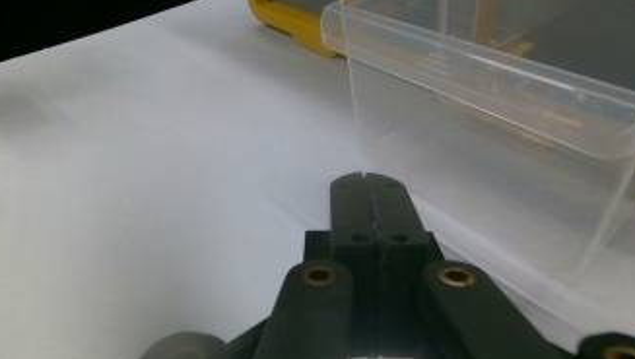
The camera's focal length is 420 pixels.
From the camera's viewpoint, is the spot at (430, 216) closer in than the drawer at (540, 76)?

No.

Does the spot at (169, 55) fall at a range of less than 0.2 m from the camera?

No.

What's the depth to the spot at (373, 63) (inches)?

I'd estimate 6.3 in.

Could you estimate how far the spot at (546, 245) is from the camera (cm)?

That's 18.9 cm.

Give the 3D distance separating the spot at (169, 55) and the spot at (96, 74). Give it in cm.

Straight line: 6.8 cm.

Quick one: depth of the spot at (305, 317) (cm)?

That's 6.2 cm.

